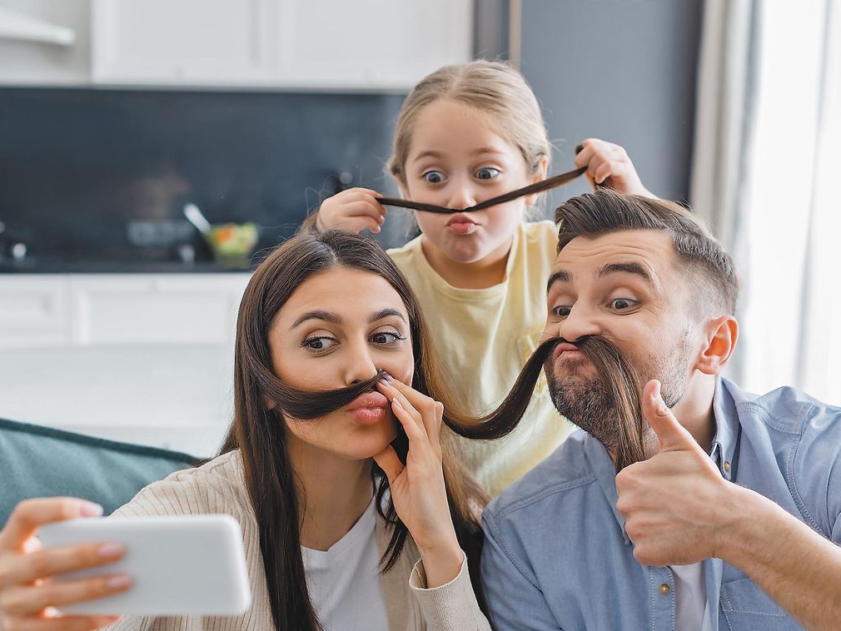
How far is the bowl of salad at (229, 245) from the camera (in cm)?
485.5
